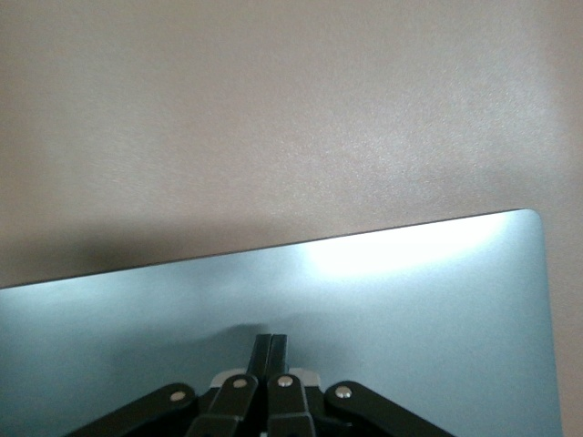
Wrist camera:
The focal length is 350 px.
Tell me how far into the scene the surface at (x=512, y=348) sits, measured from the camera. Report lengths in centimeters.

20.7 cm

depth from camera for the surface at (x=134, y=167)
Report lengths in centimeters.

18.6 cm

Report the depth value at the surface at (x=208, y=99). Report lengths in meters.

0.188 m

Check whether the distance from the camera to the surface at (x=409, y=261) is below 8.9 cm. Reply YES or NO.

NO

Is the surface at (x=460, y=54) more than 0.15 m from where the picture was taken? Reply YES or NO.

YES

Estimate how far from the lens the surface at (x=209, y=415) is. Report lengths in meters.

0.093 m

